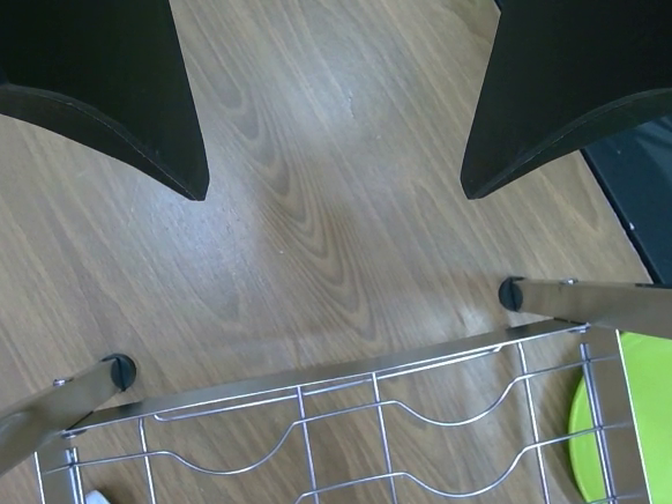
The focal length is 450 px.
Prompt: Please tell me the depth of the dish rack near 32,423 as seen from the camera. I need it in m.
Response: It's about 0.172 m away.

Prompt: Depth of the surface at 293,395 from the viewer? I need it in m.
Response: Its depth is about 0.278 m.

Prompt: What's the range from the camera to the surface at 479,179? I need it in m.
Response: It's roughly 0.136 m from the lens.

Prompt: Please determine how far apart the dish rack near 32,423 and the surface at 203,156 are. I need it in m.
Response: Best guess: 0.127 m.

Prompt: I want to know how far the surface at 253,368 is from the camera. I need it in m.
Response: That's 0.285 m.

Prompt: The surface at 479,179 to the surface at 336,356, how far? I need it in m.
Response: roughly 0.183 m

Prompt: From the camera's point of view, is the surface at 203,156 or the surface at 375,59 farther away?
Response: The more distant is the surface at 375,59.

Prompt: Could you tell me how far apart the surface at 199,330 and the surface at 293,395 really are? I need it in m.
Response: I get 0.072 m.

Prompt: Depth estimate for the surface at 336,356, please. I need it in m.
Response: Estimated at 0.291 m.

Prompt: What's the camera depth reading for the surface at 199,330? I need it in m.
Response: Approximately 0.283 m.

